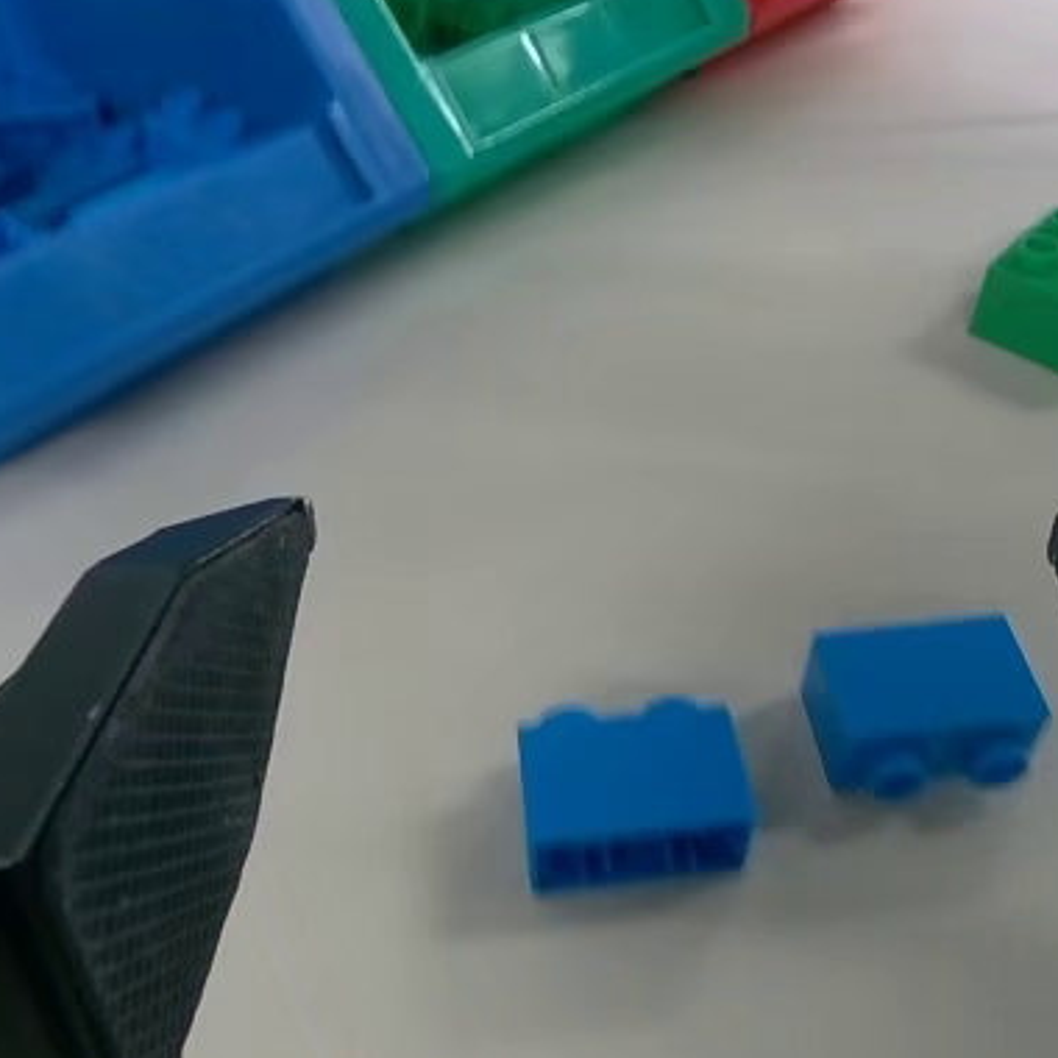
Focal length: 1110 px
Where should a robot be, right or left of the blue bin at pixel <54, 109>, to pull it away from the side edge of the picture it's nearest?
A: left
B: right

B: right

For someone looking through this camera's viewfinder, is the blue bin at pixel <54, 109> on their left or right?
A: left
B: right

A: left

